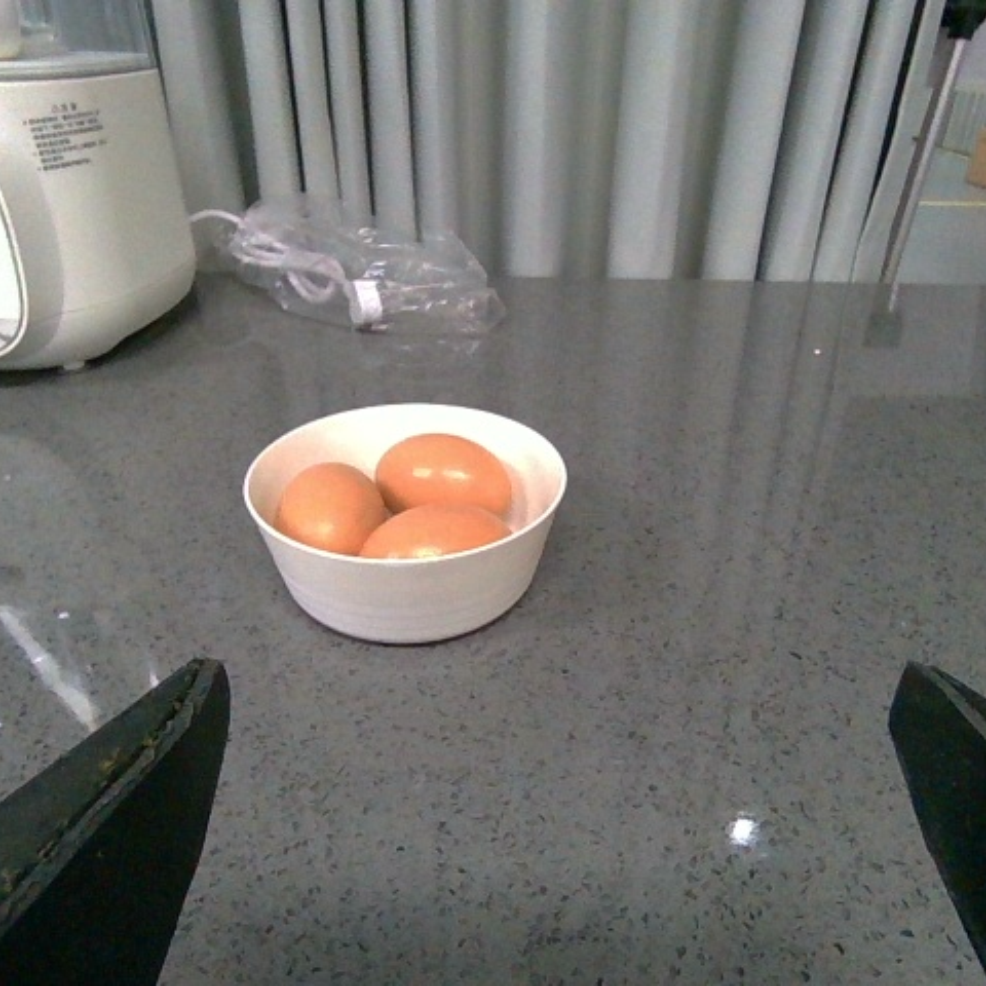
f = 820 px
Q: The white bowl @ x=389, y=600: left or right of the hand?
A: left
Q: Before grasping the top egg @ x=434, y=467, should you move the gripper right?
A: no
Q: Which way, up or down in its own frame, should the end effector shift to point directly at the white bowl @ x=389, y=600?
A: down
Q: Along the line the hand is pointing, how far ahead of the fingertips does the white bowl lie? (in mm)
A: 141
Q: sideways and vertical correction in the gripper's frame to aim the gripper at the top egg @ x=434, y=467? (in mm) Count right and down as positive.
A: [-27, 80]
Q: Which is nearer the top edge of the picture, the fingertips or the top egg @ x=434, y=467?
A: the top egg @ x=434, y=467
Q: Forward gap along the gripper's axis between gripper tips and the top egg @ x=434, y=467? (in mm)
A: 212
